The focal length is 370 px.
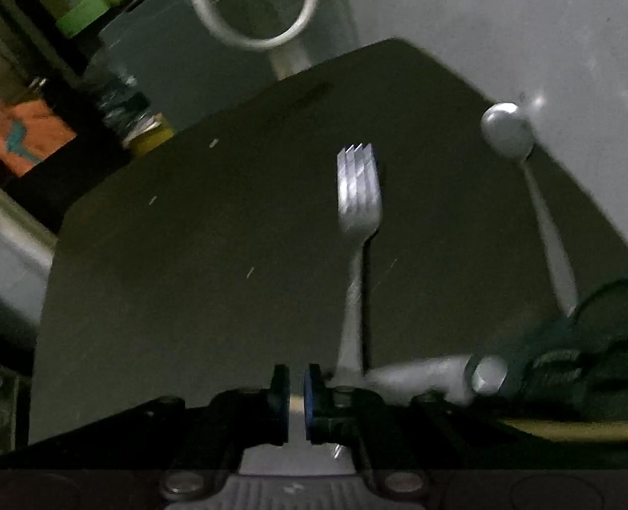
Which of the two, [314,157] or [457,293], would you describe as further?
[314,157]

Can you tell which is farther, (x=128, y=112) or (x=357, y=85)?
(x=128, y=112)

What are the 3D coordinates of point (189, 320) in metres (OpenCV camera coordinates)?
(-0.084, 0.044, 0.240)

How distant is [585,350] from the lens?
137mm

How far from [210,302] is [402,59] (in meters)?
0.295

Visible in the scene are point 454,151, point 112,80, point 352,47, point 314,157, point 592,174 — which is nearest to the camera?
point 592,174

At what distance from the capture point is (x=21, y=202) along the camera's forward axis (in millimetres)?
714

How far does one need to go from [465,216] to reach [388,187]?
0.057 metres

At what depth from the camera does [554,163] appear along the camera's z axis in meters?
0.209

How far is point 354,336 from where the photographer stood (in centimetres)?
19.4

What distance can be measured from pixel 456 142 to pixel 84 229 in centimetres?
38.3

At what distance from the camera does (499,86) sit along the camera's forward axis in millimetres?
243

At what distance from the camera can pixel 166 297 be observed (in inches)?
10.23

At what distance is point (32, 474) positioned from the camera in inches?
1.72

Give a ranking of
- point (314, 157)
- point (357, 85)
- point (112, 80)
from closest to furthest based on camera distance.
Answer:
point (314, 157) → point (357, 85) → point (112, 80)

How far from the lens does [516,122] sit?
8.90 inches

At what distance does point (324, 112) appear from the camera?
0.319 metres

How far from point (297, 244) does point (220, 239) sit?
0.065m

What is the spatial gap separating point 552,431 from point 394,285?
4.51 inches

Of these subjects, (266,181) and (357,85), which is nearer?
(266,181)

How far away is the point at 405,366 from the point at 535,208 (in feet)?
0.407

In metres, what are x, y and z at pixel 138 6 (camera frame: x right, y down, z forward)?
(-0.420, -0.628, 0.701)

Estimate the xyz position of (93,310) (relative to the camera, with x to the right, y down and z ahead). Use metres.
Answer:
(-0.192, 0.046, 0.284)
